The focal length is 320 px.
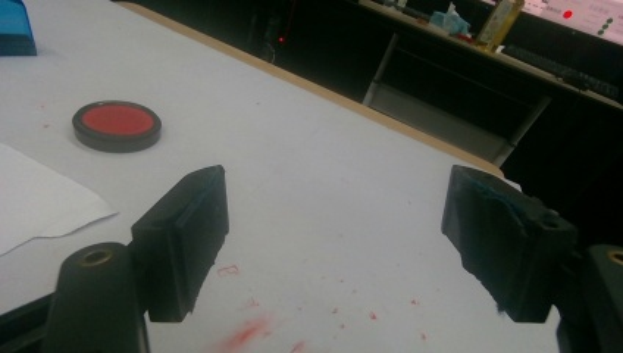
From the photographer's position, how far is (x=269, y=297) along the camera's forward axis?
8.03 inches

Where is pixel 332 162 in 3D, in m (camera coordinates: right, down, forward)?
(0.024, -0.015, 0.356)

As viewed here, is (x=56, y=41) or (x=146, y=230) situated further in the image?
(x=56, y=41)

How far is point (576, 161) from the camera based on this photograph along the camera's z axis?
137.8cm

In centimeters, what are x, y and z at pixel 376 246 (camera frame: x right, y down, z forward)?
(5.6, 5.9, 27.0)

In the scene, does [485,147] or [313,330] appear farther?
[485,147]

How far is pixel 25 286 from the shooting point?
0.168m

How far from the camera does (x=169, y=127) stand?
1.045 feet

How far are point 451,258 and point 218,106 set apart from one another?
30.0cm

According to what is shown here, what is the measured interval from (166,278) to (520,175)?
1801mm

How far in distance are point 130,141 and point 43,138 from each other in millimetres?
65

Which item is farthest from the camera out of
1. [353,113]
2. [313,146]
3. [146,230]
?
[353,113]

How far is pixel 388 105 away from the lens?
5.595ft

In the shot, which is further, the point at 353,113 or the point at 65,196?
the point at 353,113

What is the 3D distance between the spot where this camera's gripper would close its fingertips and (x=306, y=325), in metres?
0.119

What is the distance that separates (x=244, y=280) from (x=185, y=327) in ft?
0.146

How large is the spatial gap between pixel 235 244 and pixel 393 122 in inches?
15.42

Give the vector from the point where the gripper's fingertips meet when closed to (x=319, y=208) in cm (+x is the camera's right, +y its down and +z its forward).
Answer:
(-0.1, 2.2, 17.5)

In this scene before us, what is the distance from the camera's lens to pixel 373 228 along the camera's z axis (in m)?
0.287

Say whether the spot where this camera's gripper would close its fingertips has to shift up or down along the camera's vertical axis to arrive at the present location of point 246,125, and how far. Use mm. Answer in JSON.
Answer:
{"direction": "up", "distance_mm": 64}

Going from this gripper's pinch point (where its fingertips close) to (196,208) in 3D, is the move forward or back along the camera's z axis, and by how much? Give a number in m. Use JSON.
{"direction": "back", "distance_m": 0.040}

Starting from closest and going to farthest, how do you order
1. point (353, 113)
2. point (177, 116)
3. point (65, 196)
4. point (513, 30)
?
1. point (65, 196)
2. point (177, 116)
3. point (353, 113)
4. point (513, 30)

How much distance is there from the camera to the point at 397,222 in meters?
0.303

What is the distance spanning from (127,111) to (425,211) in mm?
309

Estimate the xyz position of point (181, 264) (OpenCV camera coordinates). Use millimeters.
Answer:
(-26, 18, 65)

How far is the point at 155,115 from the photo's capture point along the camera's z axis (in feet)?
1.001

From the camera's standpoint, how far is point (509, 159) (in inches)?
60.68
